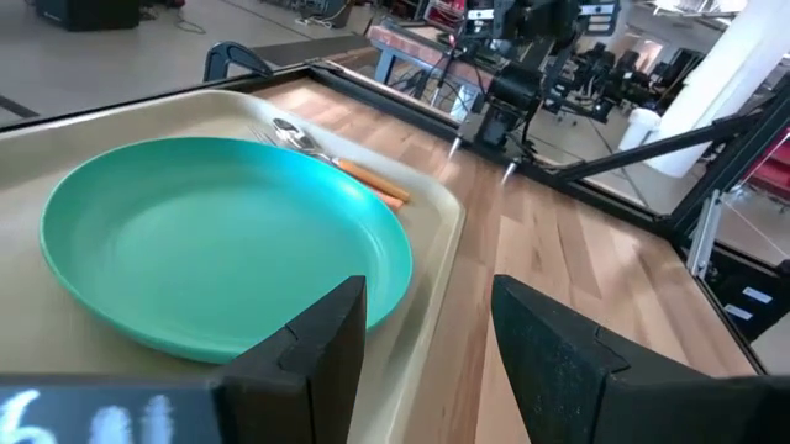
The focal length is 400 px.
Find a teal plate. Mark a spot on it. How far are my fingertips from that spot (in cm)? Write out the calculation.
Where the fingertips would meet: pixel (434, 295), depth ≈ 11.0 cm
Teal plate: pixel (206, 230), depth ≈ 31.9 cm
Forward = object depth - fingertip depth = 31.9 - 11.0 = 20.9 cm
Right of the fingertips ≈ -16.3 cm
Down from the fingertips ≈ -1.6 cm
Total distance = √(forward² + right² + down²) = √(20.9² + (-16.3)² + (-1.6)²) = 26.6 cm
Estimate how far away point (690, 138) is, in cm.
65.1
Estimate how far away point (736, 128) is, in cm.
62.4
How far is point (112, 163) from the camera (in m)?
0.30
